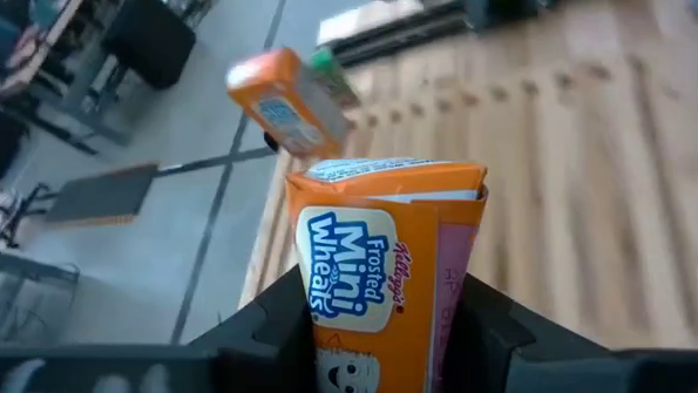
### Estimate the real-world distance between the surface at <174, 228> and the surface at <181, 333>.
2.1 ft.

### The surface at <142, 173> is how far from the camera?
8.7 ft.

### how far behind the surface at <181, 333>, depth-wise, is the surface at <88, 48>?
4.1 ft.

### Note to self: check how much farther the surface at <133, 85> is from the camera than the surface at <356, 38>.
9.0 ft.

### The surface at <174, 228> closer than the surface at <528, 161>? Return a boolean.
False

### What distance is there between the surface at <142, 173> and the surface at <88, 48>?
4.2 ft.

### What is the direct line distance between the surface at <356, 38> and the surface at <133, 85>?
11.4 ft.

